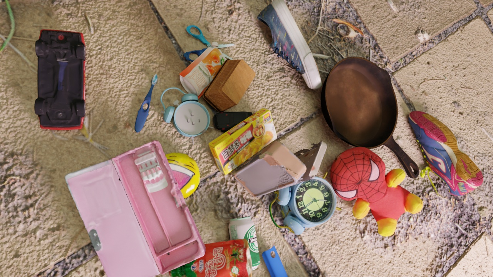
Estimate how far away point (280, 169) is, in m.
0.623
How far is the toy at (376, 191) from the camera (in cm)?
80.1
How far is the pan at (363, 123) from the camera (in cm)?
87.9
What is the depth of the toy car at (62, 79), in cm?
66.0
